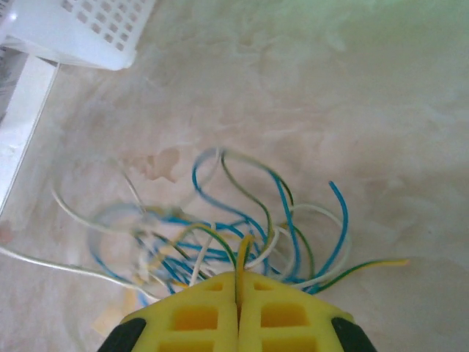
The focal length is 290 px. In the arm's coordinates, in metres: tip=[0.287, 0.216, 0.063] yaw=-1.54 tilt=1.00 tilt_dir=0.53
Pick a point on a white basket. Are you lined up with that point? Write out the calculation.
White basket: at (93, 33)
Where the gripper would land if lowered straight down: (302, 289)
Gap right in the picture ≈ -0.151 m
Gap up in the picture ≈ 0.212 m
Picture right, in the arm's axes = (cos(yaw), sin(yaw)) = (cos(-1.54), sin(-1.54)) = (0.031, -1.000)
Picture up, in the arm's axes = (-sin(yaw), cos(yaw)) = (1.000, 0.031)
Move = gap right · picture right + gap up · picture up = -0.151 · (0.031, -1.000) + 0.212 · (1.000, 0.031) = (0.207, 0.158) m
Goal = tip + move = (0.287, 0.216) + (0.207, 0.158) = (0.494, 0.374) m
Distance to move = √(0.207² + 0.158²) = 0.260 m
Lined up (within 0.02 m)? 0.260 ≥ 0.02, so no
